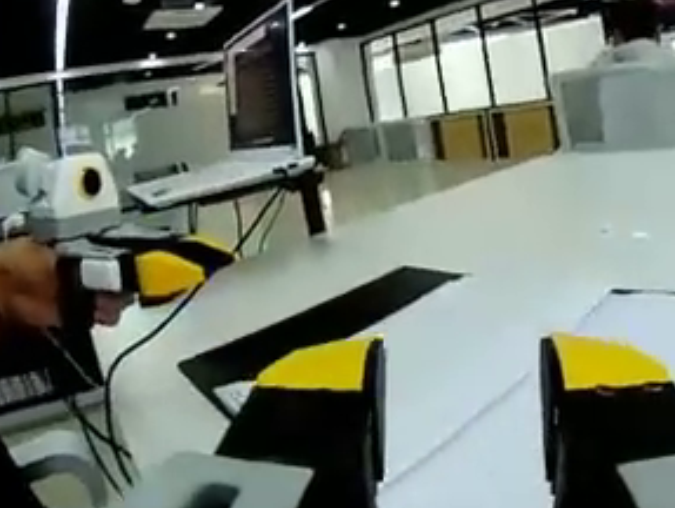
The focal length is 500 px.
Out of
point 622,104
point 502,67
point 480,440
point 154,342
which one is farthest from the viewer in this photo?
point 502,67

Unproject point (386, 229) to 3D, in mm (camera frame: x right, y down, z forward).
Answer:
(87, -44, 875)

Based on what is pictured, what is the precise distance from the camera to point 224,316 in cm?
60.1

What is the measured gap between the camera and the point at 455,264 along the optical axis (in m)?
0.612

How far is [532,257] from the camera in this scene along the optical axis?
1.843 ft

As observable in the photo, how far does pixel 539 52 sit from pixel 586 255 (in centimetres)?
485.6

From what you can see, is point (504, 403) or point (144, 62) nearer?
point (504, 403)

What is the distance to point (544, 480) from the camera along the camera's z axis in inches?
8.98

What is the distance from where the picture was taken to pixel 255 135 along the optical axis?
858mm

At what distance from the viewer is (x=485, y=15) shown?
14.958 ft

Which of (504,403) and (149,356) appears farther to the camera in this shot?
(149,356)

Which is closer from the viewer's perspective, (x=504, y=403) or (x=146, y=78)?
(x=504, y=403)

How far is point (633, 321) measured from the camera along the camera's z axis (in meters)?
0.348

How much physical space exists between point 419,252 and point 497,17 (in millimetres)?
4800

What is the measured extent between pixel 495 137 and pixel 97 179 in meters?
5.048

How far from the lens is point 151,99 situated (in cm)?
523.0

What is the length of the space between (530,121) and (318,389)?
525.3 cm

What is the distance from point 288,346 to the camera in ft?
1.588

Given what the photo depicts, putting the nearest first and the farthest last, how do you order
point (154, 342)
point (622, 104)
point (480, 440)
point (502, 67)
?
point (480, 440) → point (154, 342) → point (622, 104) → point (502, 67)

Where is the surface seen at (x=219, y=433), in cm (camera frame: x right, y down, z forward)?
(-9.3, 13.8, 35.3)

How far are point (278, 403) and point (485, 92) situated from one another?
5.262 metres

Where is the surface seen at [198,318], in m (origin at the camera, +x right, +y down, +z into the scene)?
(-0.175, 0.087, 0.607)

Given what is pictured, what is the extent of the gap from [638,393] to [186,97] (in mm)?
5773
